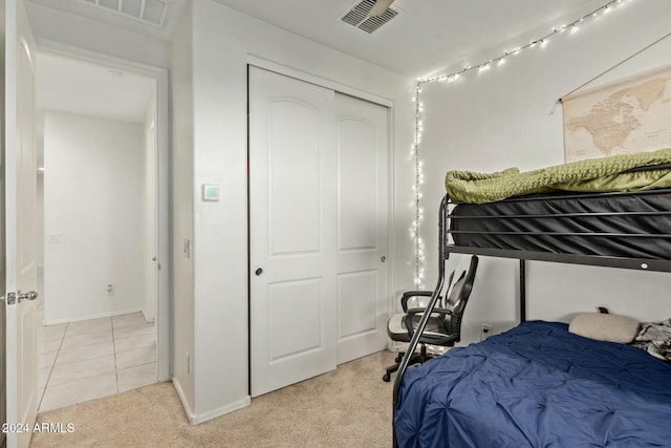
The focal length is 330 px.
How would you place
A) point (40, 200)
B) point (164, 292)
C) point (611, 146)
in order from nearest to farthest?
point (611, 146)
point (164, 292)
point (40, 200)

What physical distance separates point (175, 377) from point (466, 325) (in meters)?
2.41

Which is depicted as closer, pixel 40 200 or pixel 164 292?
pixel 164 292

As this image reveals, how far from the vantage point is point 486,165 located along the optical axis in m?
2.78

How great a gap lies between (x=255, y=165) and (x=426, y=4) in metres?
1.56

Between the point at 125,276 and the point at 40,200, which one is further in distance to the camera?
the point at 40,200

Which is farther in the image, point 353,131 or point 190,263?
point 353,131

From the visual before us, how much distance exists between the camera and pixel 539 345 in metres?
1.79

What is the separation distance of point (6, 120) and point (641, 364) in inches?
116

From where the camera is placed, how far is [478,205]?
1.54 metres

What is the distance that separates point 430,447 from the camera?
1.28 meters

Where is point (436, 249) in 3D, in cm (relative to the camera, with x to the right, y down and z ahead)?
(94, 23, 307)

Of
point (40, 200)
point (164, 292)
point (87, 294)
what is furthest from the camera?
point (40, 200)

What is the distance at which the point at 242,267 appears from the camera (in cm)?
223

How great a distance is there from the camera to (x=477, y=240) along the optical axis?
5.12 feet

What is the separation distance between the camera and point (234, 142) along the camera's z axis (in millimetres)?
2193

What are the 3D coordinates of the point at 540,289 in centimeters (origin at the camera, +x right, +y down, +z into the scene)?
(150, 48, 241)

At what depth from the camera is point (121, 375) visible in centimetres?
268

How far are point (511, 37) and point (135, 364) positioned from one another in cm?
414

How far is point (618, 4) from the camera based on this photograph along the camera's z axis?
204cm

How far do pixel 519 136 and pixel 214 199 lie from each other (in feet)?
7.57

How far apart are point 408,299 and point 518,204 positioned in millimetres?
1812

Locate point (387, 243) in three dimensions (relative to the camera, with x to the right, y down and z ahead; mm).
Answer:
(495, 190, 3148)
